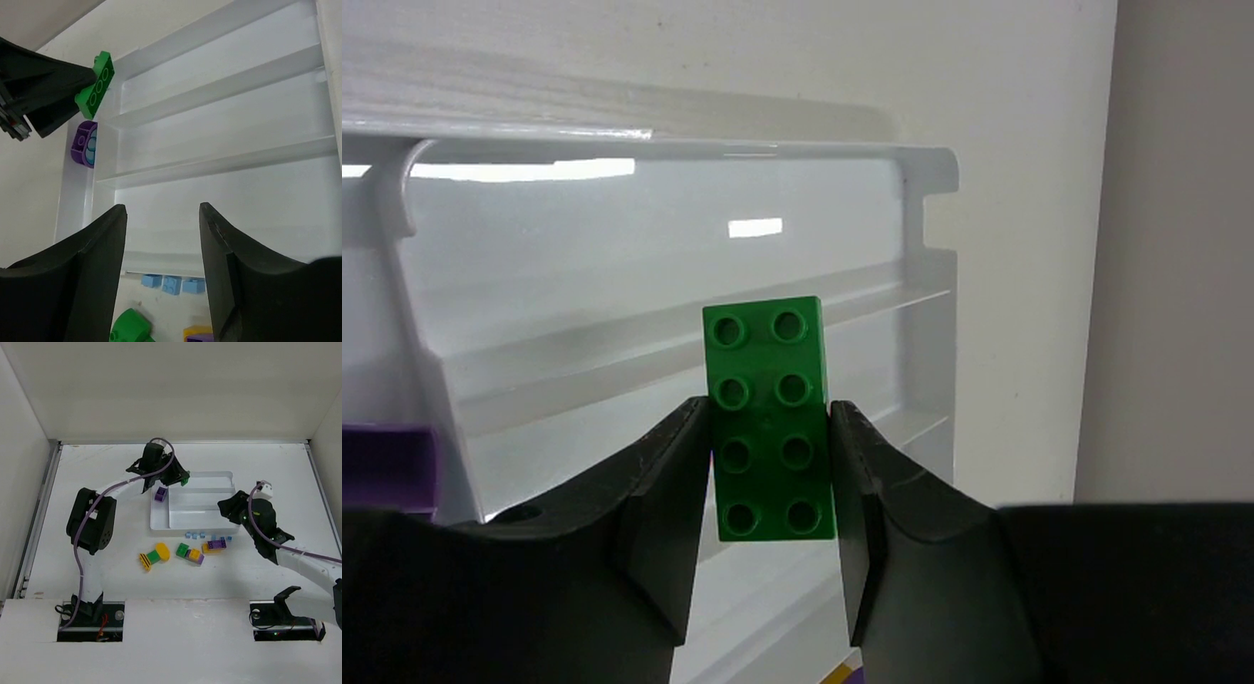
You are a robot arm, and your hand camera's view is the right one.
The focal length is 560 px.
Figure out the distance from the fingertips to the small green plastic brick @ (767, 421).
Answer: 0.7 cm
